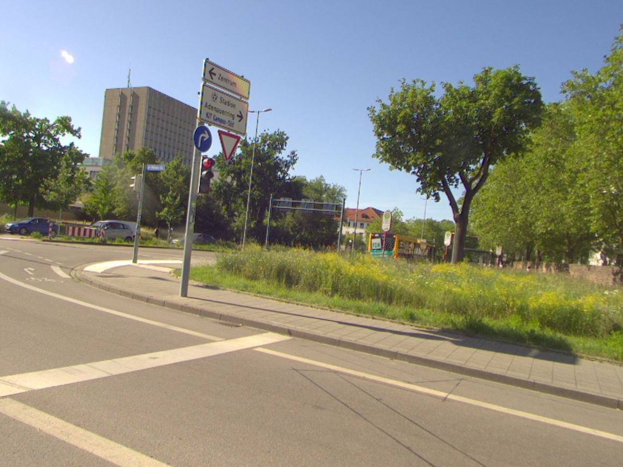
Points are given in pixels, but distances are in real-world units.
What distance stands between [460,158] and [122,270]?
633 inches

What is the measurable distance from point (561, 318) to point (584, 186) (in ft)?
86.2

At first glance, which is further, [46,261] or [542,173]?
[542,173]

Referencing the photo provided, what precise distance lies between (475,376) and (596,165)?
3247 cm

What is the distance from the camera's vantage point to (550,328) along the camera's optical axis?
12091 millimetres

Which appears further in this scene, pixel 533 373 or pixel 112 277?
pixel 112 277

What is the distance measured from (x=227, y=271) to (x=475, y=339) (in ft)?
25.1

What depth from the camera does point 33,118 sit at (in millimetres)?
53334

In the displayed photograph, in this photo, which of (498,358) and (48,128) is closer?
(498,358)

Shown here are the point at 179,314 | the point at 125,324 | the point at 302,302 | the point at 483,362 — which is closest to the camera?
the point at 125,324

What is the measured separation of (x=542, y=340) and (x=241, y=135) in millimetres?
7759

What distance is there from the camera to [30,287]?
11.0 m

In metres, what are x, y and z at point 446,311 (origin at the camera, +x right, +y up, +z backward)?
(3.17, -1.81, -13.13)

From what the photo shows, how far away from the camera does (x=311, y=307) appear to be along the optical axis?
1267cm

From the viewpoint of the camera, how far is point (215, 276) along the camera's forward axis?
14.9 meters

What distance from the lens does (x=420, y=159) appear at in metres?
25.7

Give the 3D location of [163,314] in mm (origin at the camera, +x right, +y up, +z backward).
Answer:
(-2900, -1518, -9962)

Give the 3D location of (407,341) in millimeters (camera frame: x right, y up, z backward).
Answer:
(1729, -1917, -9952)

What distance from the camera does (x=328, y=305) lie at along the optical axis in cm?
1290

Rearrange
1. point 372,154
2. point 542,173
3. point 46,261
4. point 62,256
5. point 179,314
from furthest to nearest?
1. point 542,173
2. point 372,154
3. point 62,256
4. point 46,261
5. point 179,314

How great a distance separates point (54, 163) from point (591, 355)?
51027mm

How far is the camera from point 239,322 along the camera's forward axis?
10.1 m

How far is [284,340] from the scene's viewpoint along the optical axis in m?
9.04
